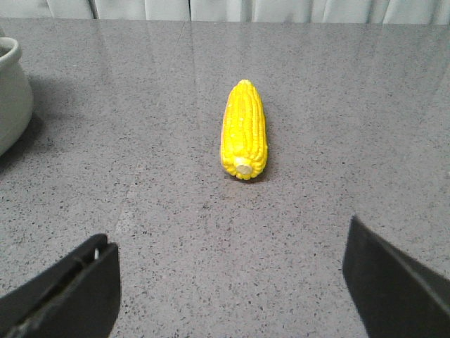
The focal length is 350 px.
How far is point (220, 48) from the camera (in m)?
0.618
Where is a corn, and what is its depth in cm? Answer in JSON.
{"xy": [244, 140], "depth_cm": 35.9}
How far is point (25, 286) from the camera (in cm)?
8.3
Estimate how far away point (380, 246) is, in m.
0.096
